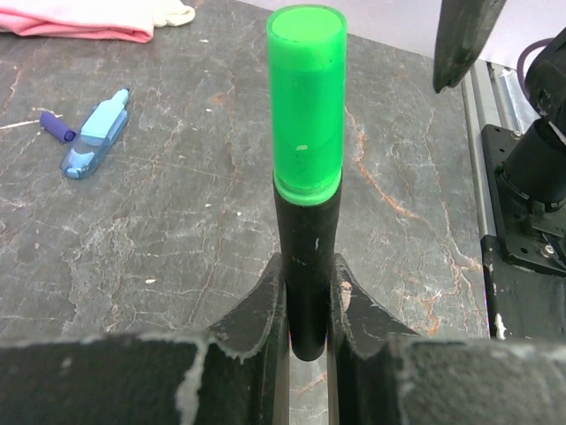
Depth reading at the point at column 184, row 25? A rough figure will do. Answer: 0.48m
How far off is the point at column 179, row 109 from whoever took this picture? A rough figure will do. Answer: 0.37m
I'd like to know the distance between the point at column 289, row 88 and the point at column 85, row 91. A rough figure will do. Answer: 0.36m
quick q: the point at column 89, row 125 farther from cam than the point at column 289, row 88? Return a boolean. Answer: True
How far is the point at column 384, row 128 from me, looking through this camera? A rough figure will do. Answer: 0.40m
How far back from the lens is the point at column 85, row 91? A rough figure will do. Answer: 0.36m
